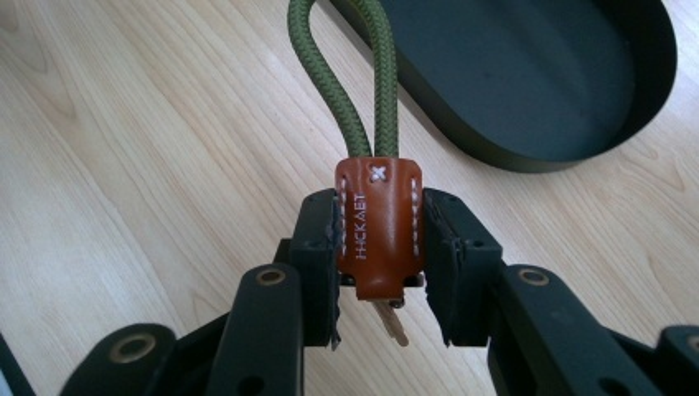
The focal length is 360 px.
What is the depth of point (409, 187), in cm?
9.6
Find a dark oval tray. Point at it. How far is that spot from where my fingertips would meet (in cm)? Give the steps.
Where the fingertips would meet: pixel (377, 218), depth ~ 11.2 cm
Dark oval tray: pixel (538, 78), depth ~ 24.0 cm
Forward = object depth - fingertip depth = 24.0 - 11.2 = 12.8 cm
Right of the fingertips ~ 11.8 cm
Down from the fingertips ~ -8.7 cm
Straight-line distance = sqrt(forward**2 + right**2 + down**2) = sqrt(12.8**2 + 11.8**2 + (-8.7)**2) = 19.5 cm
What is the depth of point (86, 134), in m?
0.23
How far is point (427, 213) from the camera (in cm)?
9.4
